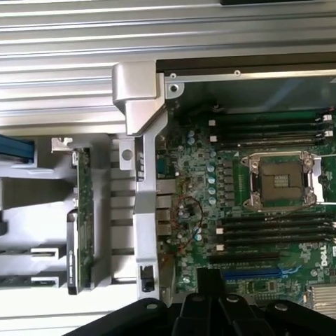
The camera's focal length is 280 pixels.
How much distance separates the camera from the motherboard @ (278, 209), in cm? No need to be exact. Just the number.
35
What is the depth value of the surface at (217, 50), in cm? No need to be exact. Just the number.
38
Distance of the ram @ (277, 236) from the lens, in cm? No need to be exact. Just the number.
35
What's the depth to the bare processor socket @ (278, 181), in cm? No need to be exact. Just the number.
35
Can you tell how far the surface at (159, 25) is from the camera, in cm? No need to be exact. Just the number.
39
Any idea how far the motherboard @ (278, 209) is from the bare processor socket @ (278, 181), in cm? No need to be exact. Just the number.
4
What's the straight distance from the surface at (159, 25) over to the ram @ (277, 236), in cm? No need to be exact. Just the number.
33
